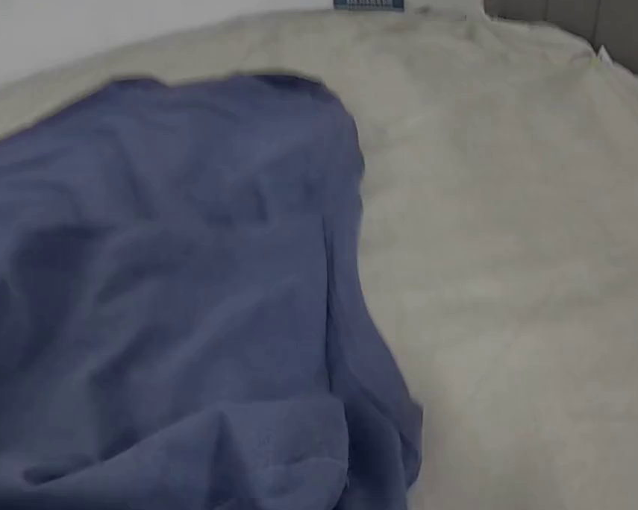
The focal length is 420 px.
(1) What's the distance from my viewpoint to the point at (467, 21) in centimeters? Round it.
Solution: 70 centimetres
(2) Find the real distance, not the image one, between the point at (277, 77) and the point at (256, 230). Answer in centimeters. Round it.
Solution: 22 centimetres
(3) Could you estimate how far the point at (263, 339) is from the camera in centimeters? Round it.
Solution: 17 centimetres
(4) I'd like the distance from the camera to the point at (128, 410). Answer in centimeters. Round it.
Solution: 15 centimetres
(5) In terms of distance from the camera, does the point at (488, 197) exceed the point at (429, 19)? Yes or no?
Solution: no
